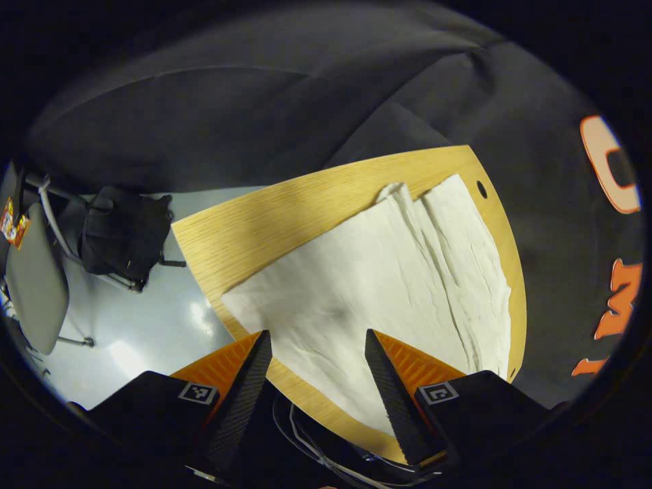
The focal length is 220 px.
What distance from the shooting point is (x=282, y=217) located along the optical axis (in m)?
0.204

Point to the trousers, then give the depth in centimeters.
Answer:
(386,272), 23.7 centimeters

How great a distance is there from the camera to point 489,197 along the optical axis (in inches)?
19.20

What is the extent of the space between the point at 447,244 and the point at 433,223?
0.043 meters

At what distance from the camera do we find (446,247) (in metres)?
0.298

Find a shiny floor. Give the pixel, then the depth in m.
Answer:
(155, 333), 0.656 m

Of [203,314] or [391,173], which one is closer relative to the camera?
[391,173]

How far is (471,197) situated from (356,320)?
0.407 m

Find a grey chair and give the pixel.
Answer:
(36,285)

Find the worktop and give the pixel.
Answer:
(263, 217)

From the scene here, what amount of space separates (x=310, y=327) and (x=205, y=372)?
0.116 metres

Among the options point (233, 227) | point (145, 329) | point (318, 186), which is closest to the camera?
point (233, 227)

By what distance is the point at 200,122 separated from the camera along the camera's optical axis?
404mm

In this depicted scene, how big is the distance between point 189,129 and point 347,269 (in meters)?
0.571

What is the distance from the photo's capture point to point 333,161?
72.5 cm

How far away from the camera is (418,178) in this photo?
1.057ft

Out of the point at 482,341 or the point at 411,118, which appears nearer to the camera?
the point at 482,341

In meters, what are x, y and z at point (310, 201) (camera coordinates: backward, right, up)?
(-0.221, -0.016, 0.051)

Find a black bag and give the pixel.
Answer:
(124, 231)

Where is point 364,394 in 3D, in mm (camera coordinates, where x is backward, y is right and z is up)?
(-182, 44, -186)

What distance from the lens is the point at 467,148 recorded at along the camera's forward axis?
0.518 metres

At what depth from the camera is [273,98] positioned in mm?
396
